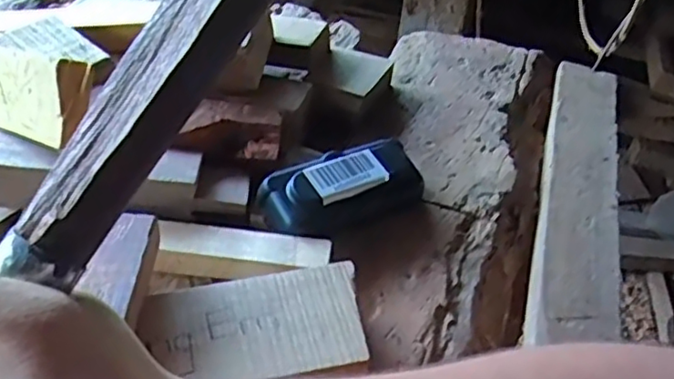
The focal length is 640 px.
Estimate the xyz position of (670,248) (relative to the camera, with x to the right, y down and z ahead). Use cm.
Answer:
(71.2, 12.5, 137.1)

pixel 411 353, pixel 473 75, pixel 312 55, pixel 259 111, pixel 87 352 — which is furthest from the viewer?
pixel 473 75

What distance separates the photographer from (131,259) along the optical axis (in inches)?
11.92

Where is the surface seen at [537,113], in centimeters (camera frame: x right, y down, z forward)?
(17.2, -6.5, 55.0)

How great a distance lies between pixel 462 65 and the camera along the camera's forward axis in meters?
0.57

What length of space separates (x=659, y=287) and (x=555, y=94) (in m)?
0.95

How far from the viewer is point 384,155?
43.1cm

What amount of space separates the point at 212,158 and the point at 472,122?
0.683 ft

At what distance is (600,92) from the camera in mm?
547

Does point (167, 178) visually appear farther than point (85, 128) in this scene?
Yes

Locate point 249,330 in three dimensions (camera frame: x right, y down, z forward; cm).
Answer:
(-4.2, 6.8, 30.9)

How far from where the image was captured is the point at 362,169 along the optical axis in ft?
1.35

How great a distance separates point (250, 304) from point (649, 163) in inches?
60.19

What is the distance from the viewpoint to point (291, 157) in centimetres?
44.5

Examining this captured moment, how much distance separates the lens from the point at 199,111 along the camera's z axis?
438 mm

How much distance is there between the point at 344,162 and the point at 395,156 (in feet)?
0.13

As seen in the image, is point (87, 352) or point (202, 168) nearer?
point (87, 352)

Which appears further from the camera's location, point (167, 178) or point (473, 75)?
point (473, 75)

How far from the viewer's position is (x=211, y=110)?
43.9cm

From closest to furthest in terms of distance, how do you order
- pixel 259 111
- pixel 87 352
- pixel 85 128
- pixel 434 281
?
pixel 87 352 < pixel 85 128 < pixel 434 281 < pixel 259 111

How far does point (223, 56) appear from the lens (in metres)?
0.22

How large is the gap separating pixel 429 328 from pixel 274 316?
98mm
